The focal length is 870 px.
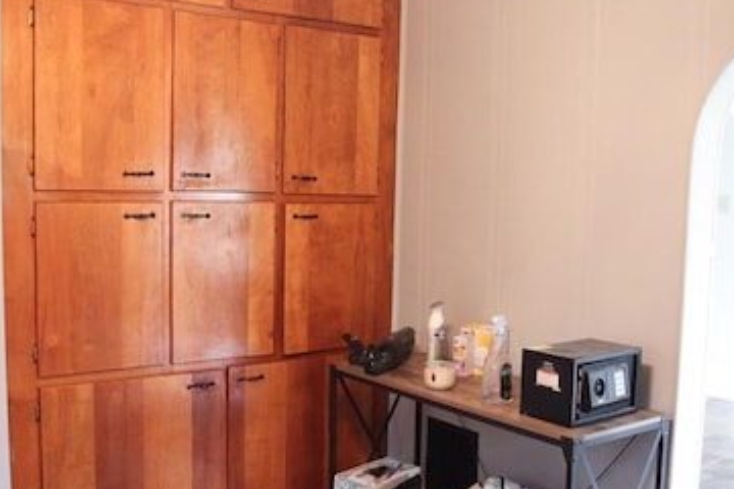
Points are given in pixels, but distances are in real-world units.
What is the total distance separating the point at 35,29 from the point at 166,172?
0.67 m

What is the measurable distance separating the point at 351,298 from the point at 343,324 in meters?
0.12

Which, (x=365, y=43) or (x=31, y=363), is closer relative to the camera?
(x=31, y=363)

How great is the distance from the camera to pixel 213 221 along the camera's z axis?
3.45 metres

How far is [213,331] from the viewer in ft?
11.4

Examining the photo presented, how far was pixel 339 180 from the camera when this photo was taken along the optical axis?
3.76m

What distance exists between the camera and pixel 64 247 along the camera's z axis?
124 inches

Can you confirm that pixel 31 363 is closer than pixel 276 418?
Yes

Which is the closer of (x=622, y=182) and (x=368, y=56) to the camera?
(x=622, y=182)

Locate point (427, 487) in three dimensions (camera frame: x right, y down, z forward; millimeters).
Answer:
(264, 1069, 3775)

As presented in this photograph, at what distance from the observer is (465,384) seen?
129 inches

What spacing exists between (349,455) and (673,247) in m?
1.77

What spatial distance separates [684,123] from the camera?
280cm

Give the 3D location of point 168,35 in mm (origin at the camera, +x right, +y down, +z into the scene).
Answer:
(-746, -782, 3305)

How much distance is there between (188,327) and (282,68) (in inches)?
43.9

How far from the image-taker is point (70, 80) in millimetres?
3120

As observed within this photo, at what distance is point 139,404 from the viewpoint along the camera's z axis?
10.9ft

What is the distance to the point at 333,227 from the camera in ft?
12.3

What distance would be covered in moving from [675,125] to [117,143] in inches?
76.9

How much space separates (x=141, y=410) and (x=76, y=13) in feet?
4.87

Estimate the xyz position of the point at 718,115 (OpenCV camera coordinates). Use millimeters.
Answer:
(1128, -414, 2814)
